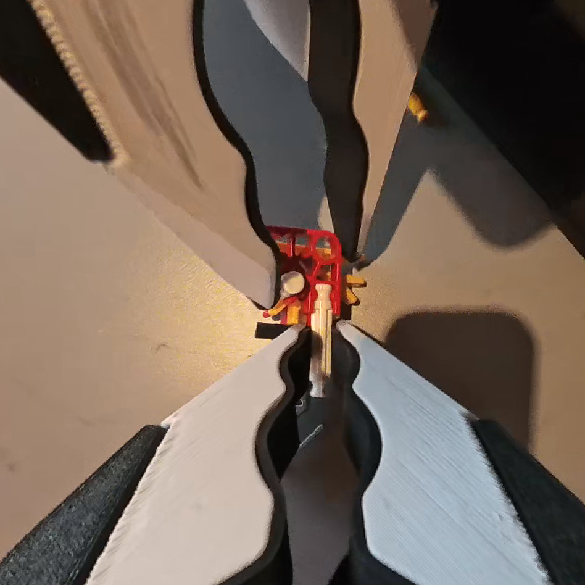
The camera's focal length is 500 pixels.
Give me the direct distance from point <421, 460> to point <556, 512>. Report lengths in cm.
Approximately 2.2 centimetres.
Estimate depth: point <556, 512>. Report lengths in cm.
Roughly 6.9 centimetres from the viewpoint.
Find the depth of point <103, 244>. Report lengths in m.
It's 0.177 metres away.
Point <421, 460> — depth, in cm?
It's about 8.1 centimetres away.
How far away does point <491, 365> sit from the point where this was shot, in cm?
Close to 15.7 centimetres.
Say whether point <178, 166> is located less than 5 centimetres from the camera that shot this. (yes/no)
no
